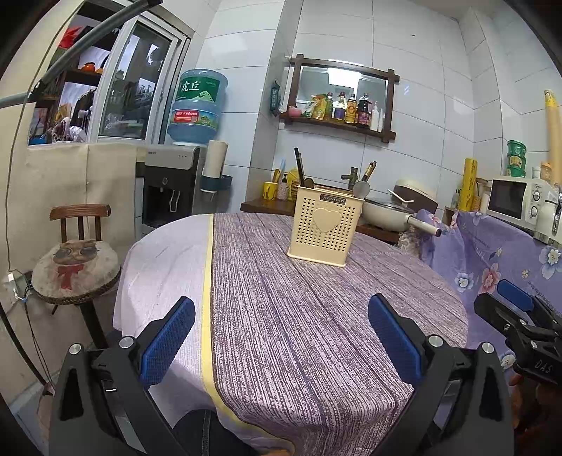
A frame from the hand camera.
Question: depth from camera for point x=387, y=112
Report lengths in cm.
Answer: 112.8 centimeters

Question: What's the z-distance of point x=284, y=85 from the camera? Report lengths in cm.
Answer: 121.3 centimeters

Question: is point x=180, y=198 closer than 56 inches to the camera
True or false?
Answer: true

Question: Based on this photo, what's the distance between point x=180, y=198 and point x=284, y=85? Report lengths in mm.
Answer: 1037 millimeters

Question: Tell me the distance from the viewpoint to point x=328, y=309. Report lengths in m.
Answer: 0.298 meters

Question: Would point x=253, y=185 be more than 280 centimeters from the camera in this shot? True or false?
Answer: false

